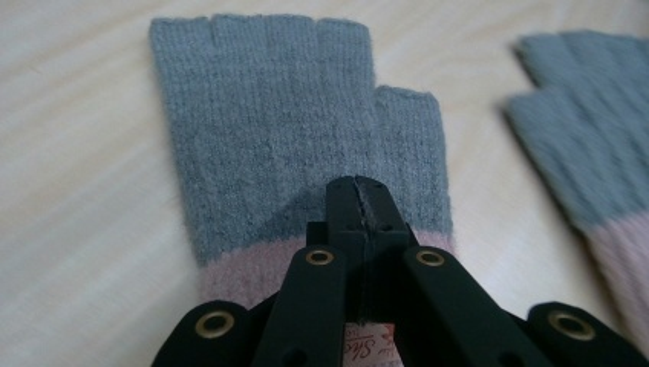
> What's the distance from my viewpoint to the spot at pixel (545, 152)?
a) 12.3 in
b) 5.8 in
c) 26.2 in
d) 2.7 in
b) 5.8 in
> farther from camera: the spot at pixel (328, 120) than the spot at pixel (632, 187)?
a) Yes
b) No
b) No
> Looking at this photo, what's the depth of the spot at pixel (380, 23)?
a) 3.1 in
b) 6.5 in
c) 13.9 in
d) 1.4 in
b) 6.5 in
> Let me know the depth of the spot at pixel (316, 121).
a) 2.2 in
b) 10.1 in
c) 4.7 in
c) 4.7 in
